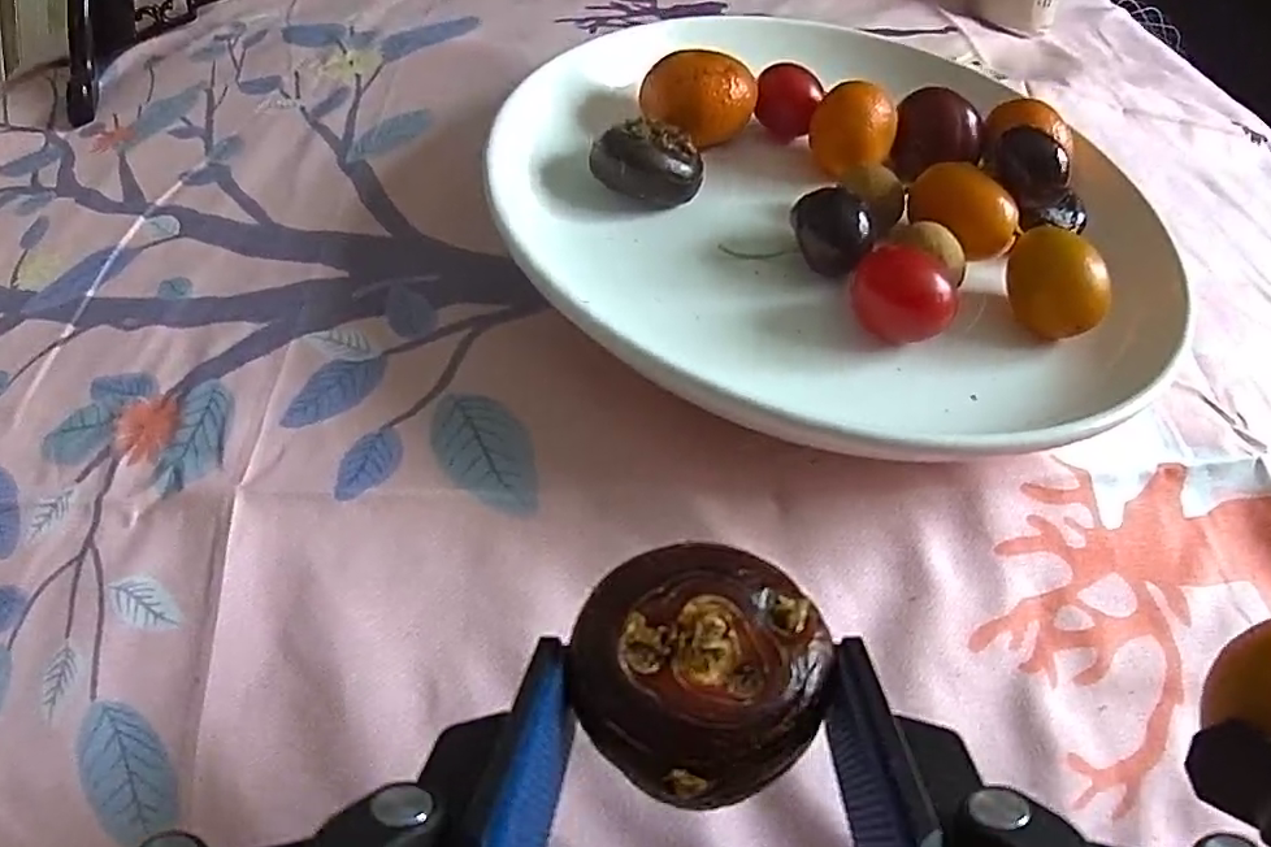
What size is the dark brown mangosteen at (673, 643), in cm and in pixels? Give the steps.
True size ≈ 4.0 cm
Endpoints: (606, 576), (794, 765)
Size in the image = √((794 − 606)² + (765 − 576)²) = 267 px
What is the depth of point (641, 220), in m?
0.271
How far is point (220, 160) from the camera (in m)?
0.296
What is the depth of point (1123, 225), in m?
0.282
